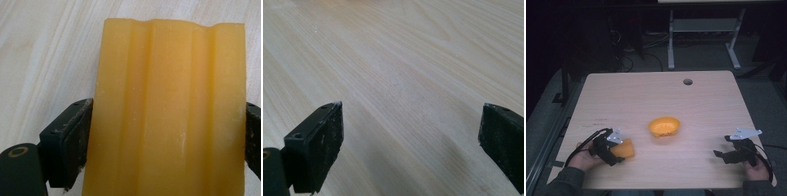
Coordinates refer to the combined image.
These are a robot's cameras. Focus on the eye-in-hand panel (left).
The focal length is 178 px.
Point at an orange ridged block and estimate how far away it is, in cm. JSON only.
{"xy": [169, 110], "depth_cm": 7.5}
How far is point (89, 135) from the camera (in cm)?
8.2
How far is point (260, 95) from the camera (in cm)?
11.1
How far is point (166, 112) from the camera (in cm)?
7.5
